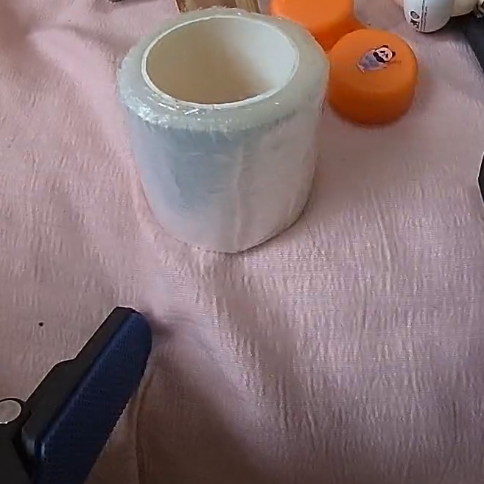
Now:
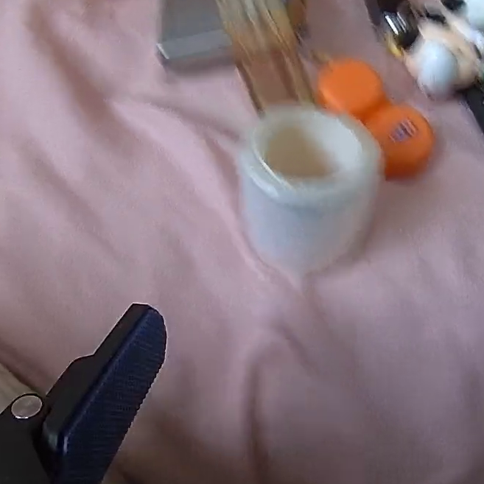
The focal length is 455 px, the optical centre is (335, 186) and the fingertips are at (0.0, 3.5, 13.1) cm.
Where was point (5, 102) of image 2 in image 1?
out of view
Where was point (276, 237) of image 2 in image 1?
[167, 188]
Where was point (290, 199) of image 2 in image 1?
[176, 126]
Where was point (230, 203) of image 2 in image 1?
[130, 148]
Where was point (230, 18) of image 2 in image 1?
out of view
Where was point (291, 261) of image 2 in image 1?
[194, 227]
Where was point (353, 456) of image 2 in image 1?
out of view
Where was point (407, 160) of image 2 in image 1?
[378, 95]
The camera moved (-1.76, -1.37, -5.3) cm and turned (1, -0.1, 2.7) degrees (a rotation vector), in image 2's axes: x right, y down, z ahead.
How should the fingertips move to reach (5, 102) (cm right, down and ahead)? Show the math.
In image 1: out of view, so can't triangulate
Depth ≈ 19.1 cm
Right of the camera ≈ -17.4 cm
Down from the camera ≈ -4.4 cm
From the fingertips = (right, down, depth) - fingertips = (-17.4, -4.4, 19.1) - (0.0, 3.5, 13.1) = (-17.4, -7.9, 6.0) cm
Would closing now pinch that exact spot? no
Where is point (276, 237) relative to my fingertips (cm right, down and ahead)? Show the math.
In image 1: (167, 188)
Lens distortion: small
With the camera's turn undone = (167, 188) rotated by (-1, 0.1, -2.7) degrees = (168, 204)
Parallax in x = 168 - 276 = -108 px
Pixels from centre = 168 - 335 = -167 px
Depth = (focal length · move right - pixels from centre · move ahead) / parallax = (455 · (-1.76) - (-167) · (-5.3)) / (-108) = (-800.8 - 885.1) / (-108) = -1685.9 / (-108) = 15.6 cm
Right of the camera = (x - centre x) · depth / focal length = (276 - 335) · 15.6 / 455 = -2.0 cm
Down from the camera = (y - centre y) · depth / focal length = (237 - 186) · 15.6 / 455 = 1.7 cm
From the fingertips = (right, down, depth) - fingertips = (-2.0, 1.7, 15.6) - (0.0, 3.5, 13.1) = (-2.0, -1.8, 2.5) cm
Would closing now pinch that exact spot? no
